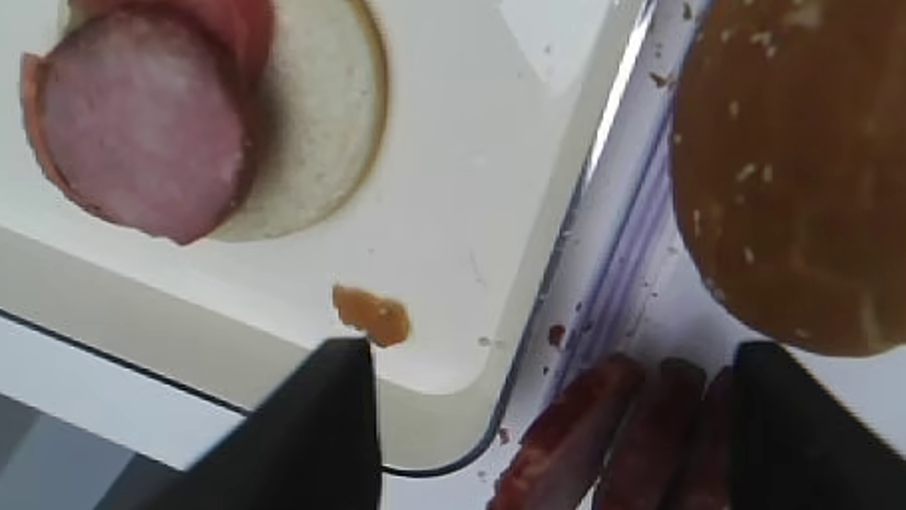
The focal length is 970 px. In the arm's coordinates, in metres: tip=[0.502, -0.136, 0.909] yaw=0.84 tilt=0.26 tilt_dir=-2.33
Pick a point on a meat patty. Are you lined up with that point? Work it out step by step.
Meat patty: at (136, 108)
Spot straight below the gripper: (660, 164)
Gap right in the picture: about -0.128 m
Gap up in the picture: about -0.004 m
Picture right, in the arm's axes = (cos(yaw), sin(yaw)) = (cos(0.84), sin(0.84)) = (0.667, 0.745)
Picture up, in the arm's axes = (-sin(yaw), cos(yaw)) = (-0.745, 0.667)
Move = gap right * picture right + gap up * picture up = -0.128 * (0.667, 0.745) + (-0.004) * (-0.745, 0.667) = (-0.082, -0.098) m
Goal = tip + move = (0.502, -0.136) + (-0.082, -0.098) = (0.420, -0.234) m
Distance to move = sqrt((-0.082)^2 + (-0.098)^2) = 0.128 m
Lined up (within 0.02 m)? 0.128 >= 0.02, so no
